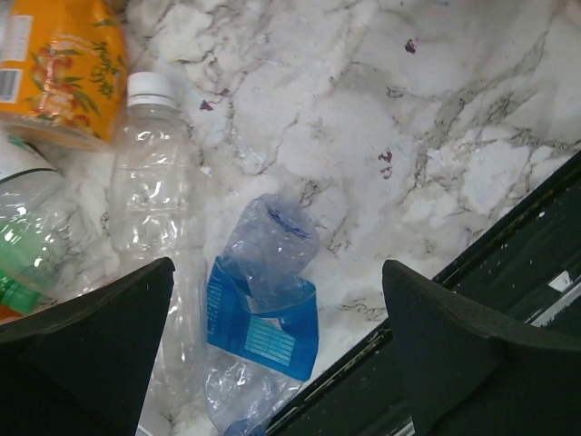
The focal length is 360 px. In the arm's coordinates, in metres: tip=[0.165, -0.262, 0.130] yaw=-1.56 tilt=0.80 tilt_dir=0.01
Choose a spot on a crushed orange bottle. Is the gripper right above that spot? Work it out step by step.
Crushed orange bottle: at (64, 68)
Spot straight below the gripper: (282, 243)
Gap right in the picture ≈ -0.121 m
Gap up in the picture ≈ 0.101 m
Picture right, in the arm's axes = (cos(yaw), sin(yaw)) = (cos(-1.56), sin(-1.56)) = (0.011, -1.000)
Picture up, in the arm's axes = (-sin(yaw), cos(yaw)) = (1.000, 0.011)
Move = gap right × picture right + gap up × picture up = -0.121 × (0.011, -1.000) + 0.101 × (1.000, 0.011) = (0.100, 0.122) m
New position = tip + move = (0.165, -0.262) + (0.100, 0.122) = (0.265, -0.140) m
Distance to move = √(0.100² + 0.122²) = 0.158 m
Lined up (within 0.02 m)? 0.158 ≥ 0.02, so no
